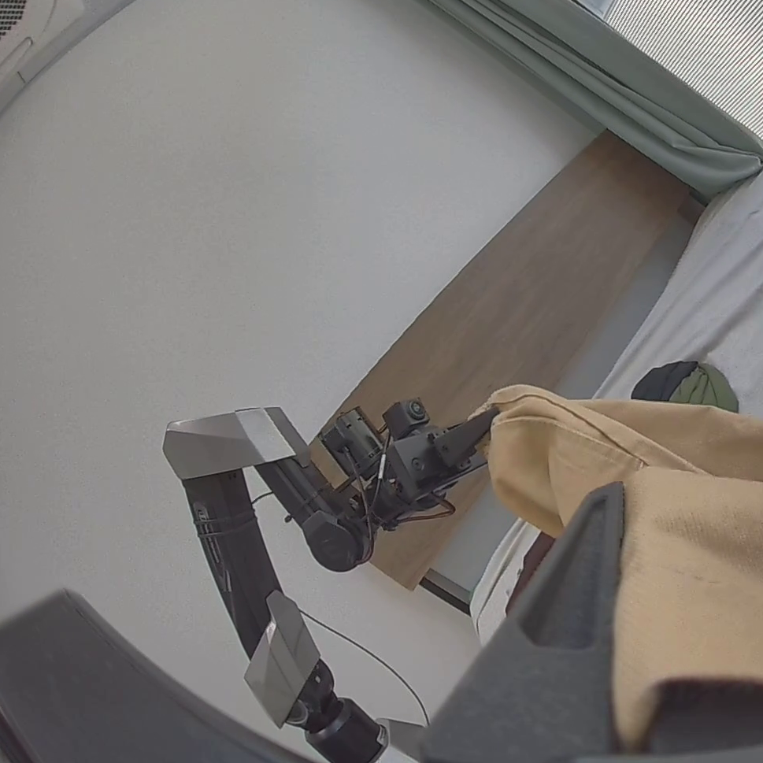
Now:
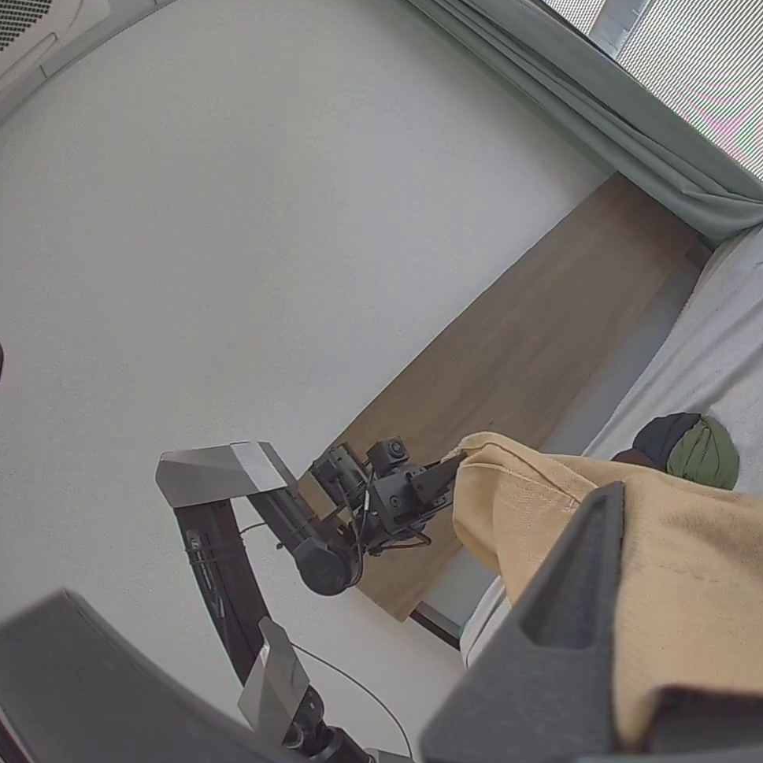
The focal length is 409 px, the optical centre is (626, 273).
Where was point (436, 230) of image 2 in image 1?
[424, 196]
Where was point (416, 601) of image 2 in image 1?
[424, 568]
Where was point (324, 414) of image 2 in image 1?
[322, 387]
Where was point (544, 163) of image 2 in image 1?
[531, 124]
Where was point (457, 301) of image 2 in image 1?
[450, 266]
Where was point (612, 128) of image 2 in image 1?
[598, 85]
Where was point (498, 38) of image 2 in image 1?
[478, 0]
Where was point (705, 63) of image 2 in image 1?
[691, 14]
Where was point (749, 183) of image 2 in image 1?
[740, 135]
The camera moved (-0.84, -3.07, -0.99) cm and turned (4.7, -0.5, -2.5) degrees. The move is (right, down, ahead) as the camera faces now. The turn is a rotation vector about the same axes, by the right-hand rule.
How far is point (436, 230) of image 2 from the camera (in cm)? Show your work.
Match in image 1: (424, 196)
Lens distortion: too large to triangulate
Estimated depth ≈ 116.1 cm
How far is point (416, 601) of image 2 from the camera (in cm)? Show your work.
Match in image 1: (424, 568)
Lens distortion: too large to triangulate
Estimated depth ≈ 70.4 cm
